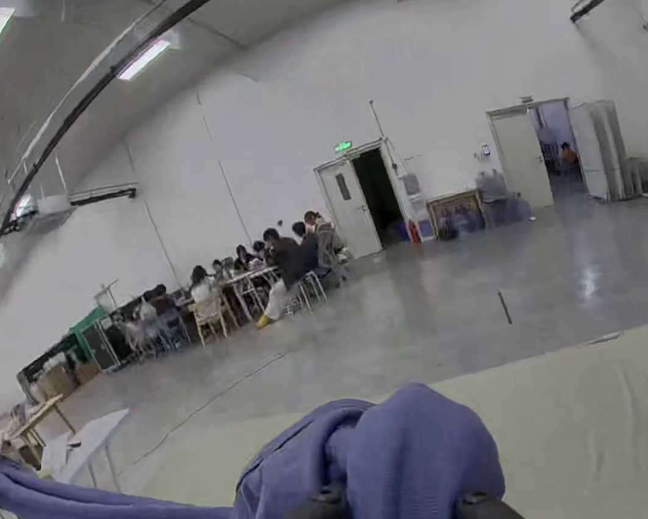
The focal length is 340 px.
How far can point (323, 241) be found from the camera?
5435 millimetres

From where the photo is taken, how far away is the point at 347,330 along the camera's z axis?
3463 mm

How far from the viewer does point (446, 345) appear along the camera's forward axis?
2.291 metres

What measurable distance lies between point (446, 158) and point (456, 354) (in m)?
5.228

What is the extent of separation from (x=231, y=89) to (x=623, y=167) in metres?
7.895

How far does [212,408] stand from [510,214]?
5442 millimetres

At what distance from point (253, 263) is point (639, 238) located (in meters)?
5.327

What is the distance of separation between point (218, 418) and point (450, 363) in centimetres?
196.6

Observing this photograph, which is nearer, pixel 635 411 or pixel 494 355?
pixel 635 411

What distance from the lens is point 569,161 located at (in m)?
6.278

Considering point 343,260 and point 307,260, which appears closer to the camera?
point 307,260

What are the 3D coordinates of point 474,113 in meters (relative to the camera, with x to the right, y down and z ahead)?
(2.725, -2.979, 6.004)

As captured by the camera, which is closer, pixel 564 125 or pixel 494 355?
pixel 494 355

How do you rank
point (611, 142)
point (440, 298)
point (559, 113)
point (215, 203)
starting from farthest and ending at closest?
point (215, 203), point (559, 113), point (611, 142), point (440, 298)

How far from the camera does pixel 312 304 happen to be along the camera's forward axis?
16.580ft

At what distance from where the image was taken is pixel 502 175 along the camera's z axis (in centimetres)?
586.3

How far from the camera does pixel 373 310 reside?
378.9 cm

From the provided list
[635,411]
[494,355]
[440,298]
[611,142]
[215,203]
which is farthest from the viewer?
[215,203]

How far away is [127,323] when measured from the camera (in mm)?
6457

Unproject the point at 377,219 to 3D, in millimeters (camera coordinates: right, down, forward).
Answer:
(1119, -871, 7361)

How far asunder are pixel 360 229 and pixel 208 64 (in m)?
5.096

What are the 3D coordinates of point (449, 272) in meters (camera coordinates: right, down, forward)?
(1.537, 0.136, 4.083)

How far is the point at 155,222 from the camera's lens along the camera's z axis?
836.6cm
